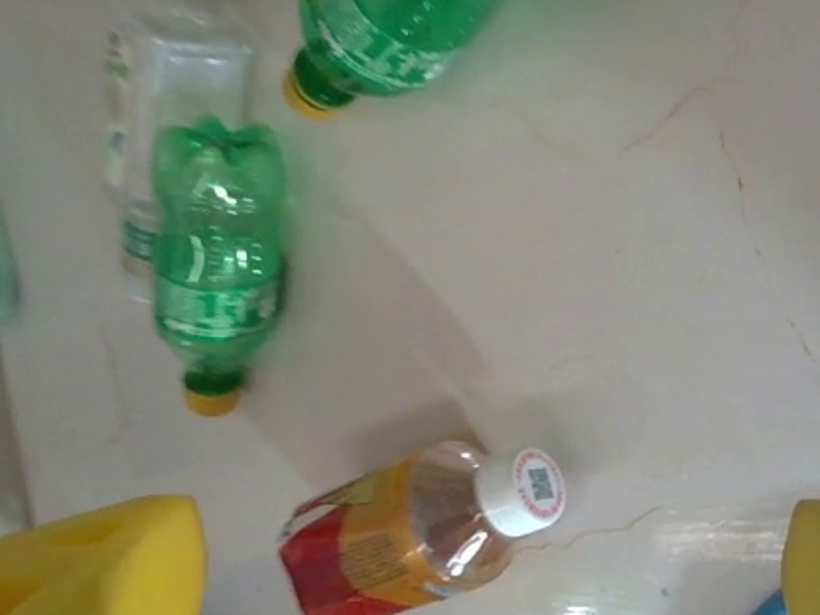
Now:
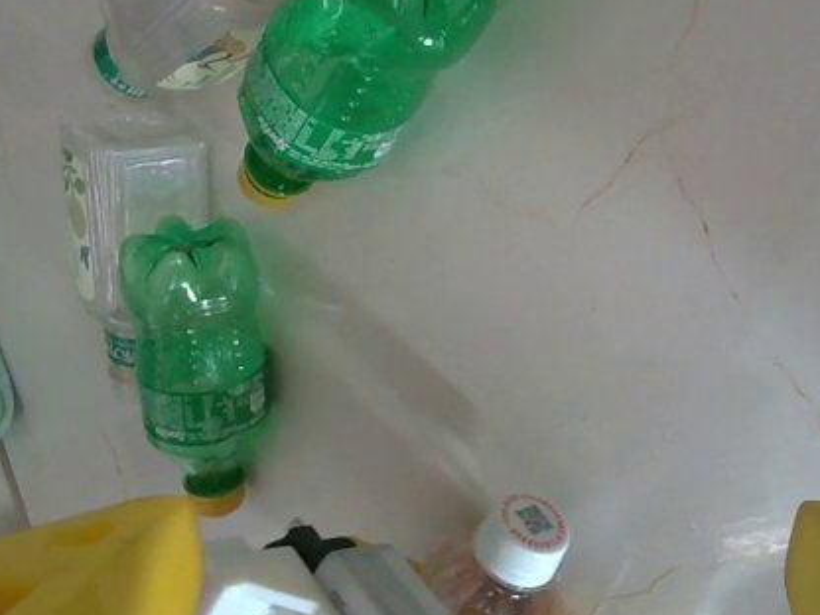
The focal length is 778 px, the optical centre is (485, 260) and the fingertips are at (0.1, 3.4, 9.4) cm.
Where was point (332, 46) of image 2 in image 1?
out of view
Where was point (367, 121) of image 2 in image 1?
[427, 38]
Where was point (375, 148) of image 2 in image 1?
[427, 69]
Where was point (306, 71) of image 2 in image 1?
out of view
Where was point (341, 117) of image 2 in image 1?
[403, 30]
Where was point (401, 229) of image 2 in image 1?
[436, 154]
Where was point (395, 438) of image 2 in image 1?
[395, 360]
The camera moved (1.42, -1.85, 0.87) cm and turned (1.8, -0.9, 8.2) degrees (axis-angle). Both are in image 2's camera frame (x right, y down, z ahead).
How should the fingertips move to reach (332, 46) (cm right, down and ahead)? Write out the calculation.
Match in image 1: out of view, so can't triangulate
Depth ≈ 24.8 cm
Right of the camera = (x - centre x) × depth / focal length = (332 - 485) × 24.8 / 778 = -4.9 cm
Down from the camera = (y - centre y) × depth / focal length = (46 - 260) × 24.8 / 778 = -6.8 cm
Offset = (right, down, depth) - fingertips = (-4.9, -6.8, 24.8) - (0.1, 3.4, 9.4) = (-5.0, -10.2, 15.4) cm
Between the fingers? no
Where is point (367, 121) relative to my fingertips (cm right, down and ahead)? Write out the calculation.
Match in image 1: (427, 38)
Lens distortion: small
Corrected for the turn = (427, 38) rotated by (-1.8, 0.9, -8.2) degrees = (411, 74)
Parallax in y = 74 - 121 = -47 px
Pixels from centre = 74 - 260 = -186 px
Depth = (focal length × move down - pixels from centre × move ahead) / parallax = (778 × (-1.85) - (-186) × 0.87) / (-47) = (-1439.3 - (-161.82)) / (-47) = -1277.48 / (-47) = 27.2 cm
Right of the camera = (x - centre x) × depth / focal length = (367 - 485) × 27.2 / 778 = -4.1 cm
Down from the camera = (y - centre y) × depth / focal length = (121 - 260) × 27.2 / 778 = -4.9 cm
Offset = (right, down, depth) - fingertips = (-4.1, -4.9, 27.2) - (0.1, 3.4, 9.4) = (-4.2, -8.3, 17.8) cm
Between the fingers? no
